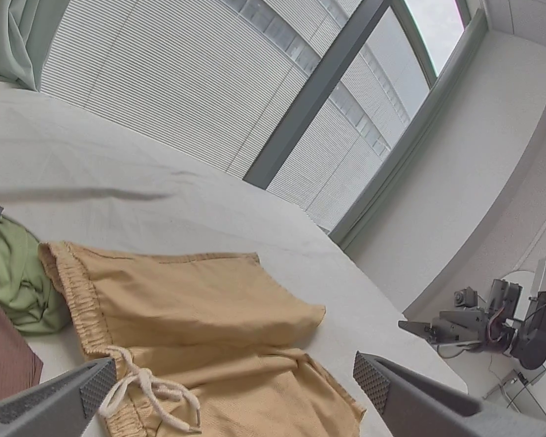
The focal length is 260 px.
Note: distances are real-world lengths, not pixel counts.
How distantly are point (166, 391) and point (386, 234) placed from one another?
218.3cm

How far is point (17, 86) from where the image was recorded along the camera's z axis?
1.854 feet

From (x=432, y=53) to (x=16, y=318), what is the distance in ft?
9.116

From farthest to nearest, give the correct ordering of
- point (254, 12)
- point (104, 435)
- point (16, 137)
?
point (254, 12)
point (16, 137)
point (104, 435)

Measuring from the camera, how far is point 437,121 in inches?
77.59

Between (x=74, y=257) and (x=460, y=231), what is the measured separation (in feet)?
7.389

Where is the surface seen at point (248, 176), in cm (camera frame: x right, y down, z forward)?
(-14.9, -26.2, 158.5)

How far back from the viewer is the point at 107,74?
0.842m

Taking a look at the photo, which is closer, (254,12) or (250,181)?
(254,12)

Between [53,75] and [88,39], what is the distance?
20.3 cm

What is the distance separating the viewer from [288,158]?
160.5 centimetres

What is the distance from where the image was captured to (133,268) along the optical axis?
302 mm

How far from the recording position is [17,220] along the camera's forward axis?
0.233 m

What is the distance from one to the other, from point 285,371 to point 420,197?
2.075 meters

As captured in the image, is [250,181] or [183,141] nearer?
[183,141]

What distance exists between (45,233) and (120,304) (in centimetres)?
17.8

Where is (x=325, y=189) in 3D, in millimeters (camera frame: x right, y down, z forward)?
(403, -221, 1960)

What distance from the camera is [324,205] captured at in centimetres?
205.7

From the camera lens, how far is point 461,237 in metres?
1.738

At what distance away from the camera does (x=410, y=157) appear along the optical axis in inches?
80.31

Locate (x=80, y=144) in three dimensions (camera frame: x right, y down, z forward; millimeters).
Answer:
(-492, -203, 534)

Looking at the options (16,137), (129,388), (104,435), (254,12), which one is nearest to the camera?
(104,435)

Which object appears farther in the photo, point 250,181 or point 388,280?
point 388,280
